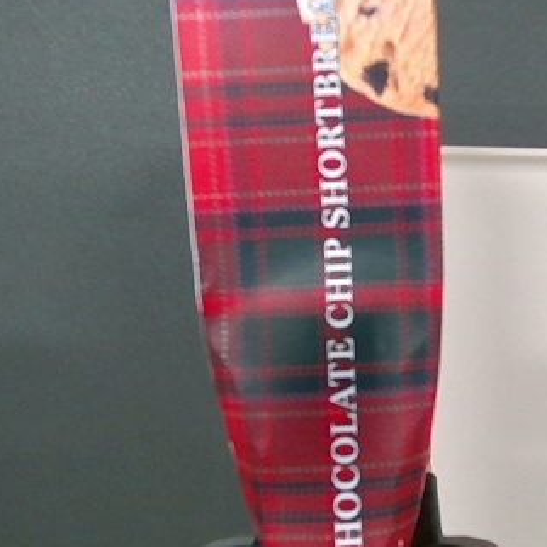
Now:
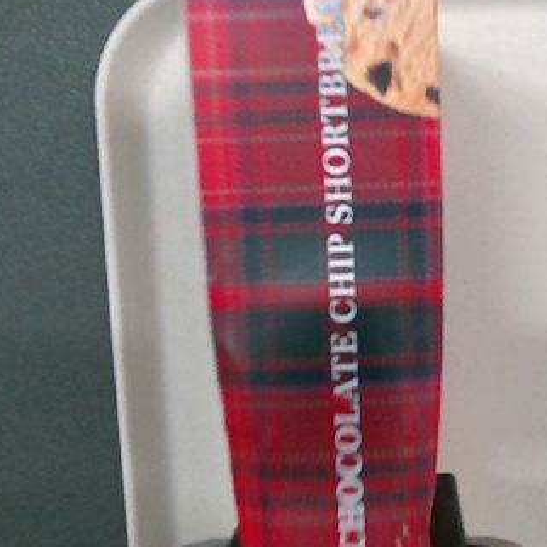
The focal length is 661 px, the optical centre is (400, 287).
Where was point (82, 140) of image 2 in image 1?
hidden
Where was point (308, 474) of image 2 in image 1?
moved
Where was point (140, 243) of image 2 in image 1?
hidden
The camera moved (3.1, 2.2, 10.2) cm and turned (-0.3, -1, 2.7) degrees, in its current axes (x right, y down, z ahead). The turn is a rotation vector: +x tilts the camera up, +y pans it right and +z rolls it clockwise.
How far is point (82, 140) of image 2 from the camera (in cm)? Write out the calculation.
In image 1: hidden, so can't triangulate
Depth ≈ 18.6 cm
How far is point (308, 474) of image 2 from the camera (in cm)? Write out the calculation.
In image 1: it moved, so can't triangulate
Depth ≈ 11.0 cm
